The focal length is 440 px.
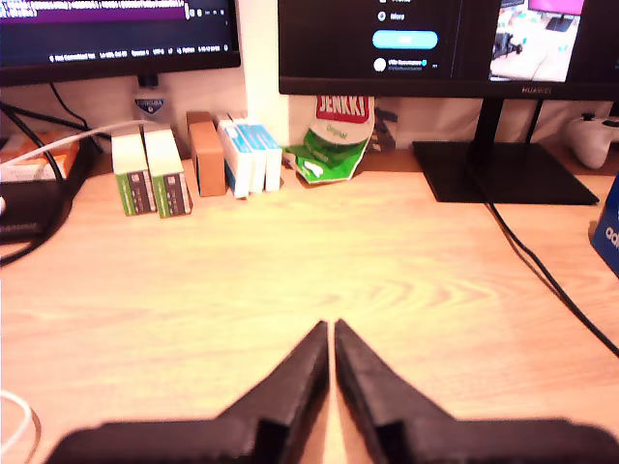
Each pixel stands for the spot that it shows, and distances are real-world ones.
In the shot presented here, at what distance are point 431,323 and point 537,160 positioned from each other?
0.378 metres

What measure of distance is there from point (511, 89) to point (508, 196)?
118 mm

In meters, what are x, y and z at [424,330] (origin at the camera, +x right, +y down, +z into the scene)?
(0.079, 0.068, 0.333)

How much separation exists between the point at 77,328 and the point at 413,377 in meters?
0.247

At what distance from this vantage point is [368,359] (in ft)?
0.336

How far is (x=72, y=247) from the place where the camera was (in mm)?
416

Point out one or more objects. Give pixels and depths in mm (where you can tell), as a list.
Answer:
- shoebox (607, 227)
- green bag (334, 145): 588 mm

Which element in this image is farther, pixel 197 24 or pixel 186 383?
pixel 197 24

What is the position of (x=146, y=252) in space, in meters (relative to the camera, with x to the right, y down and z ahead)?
(-0.163, 0.011, 0.412)

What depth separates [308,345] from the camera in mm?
111

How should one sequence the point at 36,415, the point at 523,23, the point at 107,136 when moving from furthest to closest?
1. the point at 107,136
2. the point at 523,23
3. the point at 36,415

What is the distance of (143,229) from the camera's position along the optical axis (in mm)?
447

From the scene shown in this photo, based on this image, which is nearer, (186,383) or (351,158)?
(186,383)

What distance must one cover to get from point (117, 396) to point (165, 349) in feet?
0.144

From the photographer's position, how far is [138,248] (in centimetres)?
41.8

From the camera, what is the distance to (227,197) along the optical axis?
0.510 m

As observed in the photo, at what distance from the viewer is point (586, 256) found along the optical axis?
420 millimetres

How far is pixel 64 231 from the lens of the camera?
0.440 m
